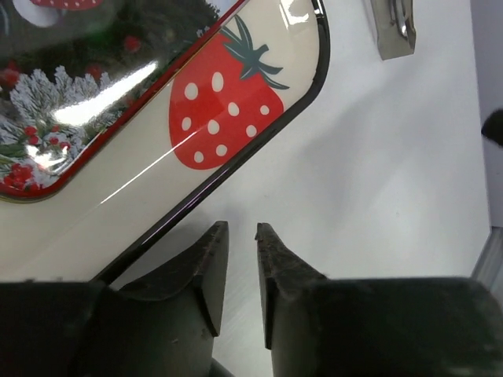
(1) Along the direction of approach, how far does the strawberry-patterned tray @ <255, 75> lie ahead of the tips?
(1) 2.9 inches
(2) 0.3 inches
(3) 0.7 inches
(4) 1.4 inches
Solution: 1
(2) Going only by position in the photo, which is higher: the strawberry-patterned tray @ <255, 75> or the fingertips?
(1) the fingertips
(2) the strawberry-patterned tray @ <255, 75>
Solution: 2
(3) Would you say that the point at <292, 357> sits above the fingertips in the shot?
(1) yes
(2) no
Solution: 2
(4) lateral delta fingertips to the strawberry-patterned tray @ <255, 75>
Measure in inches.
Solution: 0.3 inches to the right.
